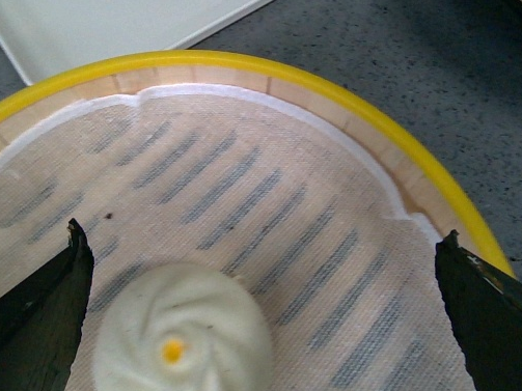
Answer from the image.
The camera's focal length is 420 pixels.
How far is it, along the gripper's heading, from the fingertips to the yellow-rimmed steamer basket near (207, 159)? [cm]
approx. 8.7 centimetres

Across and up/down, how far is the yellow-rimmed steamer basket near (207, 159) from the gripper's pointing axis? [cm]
left: 1.5 centimetres, down: 2.1 centimetres

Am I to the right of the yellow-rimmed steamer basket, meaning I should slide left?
yes

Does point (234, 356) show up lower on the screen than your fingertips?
yes

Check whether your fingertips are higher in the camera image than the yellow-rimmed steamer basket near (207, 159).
no

